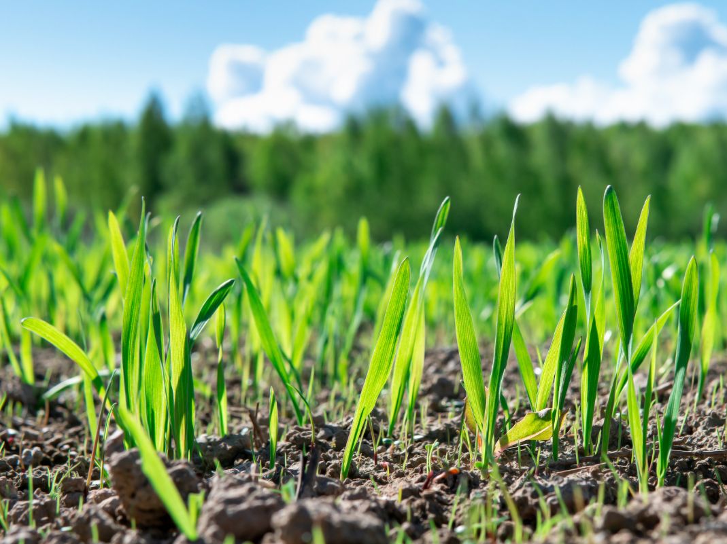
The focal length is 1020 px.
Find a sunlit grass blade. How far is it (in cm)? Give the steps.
Pixel: (501, 335)
Endpoints: (485, 465), (517, 197)
Size in the image = √((517 − 485)² + (465 − 197)²) = 270 px
True size ≈ 11.5 cm
Distance from the camera = focal length × true size ÷ size in the image = 1020 × 11.5 ÷ 270 = 43.4 cm
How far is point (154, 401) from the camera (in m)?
0.452
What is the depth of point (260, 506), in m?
0.378
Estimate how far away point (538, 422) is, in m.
0.465
